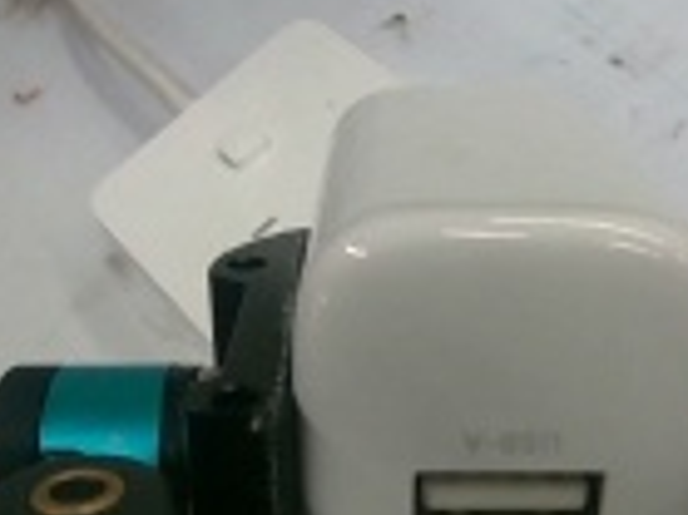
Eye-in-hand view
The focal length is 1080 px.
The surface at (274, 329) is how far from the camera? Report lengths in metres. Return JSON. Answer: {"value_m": 0.096}
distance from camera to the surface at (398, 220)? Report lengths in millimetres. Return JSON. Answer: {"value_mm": 82}
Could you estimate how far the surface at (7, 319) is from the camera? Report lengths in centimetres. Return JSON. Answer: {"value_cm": 33.5}
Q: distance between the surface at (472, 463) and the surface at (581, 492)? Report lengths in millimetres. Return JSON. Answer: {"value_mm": 10}
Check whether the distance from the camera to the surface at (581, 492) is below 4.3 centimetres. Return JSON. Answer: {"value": false}
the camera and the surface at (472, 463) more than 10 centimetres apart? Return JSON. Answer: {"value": false}
